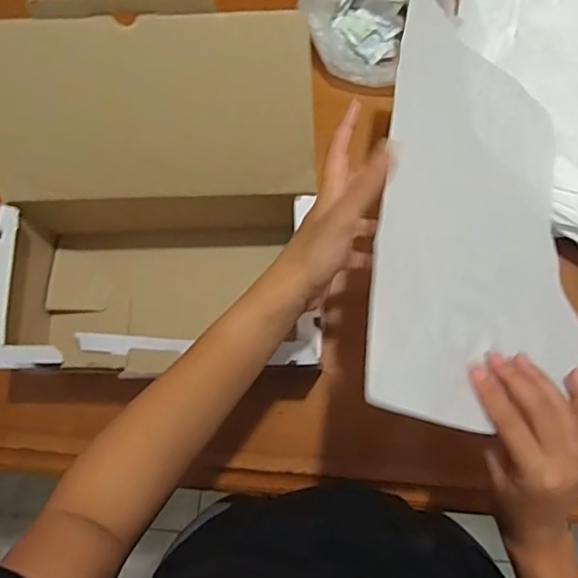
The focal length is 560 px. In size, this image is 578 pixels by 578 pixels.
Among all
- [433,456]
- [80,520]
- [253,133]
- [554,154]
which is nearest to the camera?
[80,520]

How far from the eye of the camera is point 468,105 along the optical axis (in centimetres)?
45.9

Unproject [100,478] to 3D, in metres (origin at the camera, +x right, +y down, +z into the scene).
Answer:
(-0.111, 0.112, 0.345)

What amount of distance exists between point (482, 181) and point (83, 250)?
41.6cm

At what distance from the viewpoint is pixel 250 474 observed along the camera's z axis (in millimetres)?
539

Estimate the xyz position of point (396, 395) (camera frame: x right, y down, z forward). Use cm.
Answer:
(6.0, 5.9, 30.6)

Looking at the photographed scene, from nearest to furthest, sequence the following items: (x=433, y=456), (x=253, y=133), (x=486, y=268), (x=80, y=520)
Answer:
(x=80, y=520) < (x=486, y=268) < (x=253, y=133) < (x=433, y=456)

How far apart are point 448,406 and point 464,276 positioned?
0.106m

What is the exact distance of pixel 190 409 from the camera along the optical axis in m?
0.356

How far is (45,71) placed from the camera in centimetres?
44.0

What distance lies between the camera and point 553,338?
1.324 ft

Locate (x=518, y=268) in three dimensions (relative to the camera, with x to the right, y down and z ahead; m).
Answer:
(0.187, -0.017, 0.437)

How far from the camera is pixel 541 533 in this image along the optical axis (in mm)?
348

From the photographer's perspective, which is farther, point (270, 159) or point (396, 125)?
point (270, 159)

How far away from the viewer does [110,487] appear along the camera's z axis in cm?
34.4

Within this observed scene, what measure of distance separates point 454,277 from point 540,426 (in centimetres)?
11.4

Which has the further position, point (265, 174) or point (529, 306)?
point (265, 174)

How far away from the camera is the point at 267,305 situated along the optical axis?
1.141 feet

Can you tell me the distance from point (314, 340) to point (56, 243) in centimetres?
30.7

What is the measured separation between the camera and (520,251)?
448 mm

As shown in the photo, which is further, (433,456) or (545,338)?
(433,456)

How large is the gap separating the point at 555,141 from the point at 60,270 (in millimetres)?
516

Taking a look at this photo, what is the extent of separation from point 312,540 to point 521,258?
0.275 meters
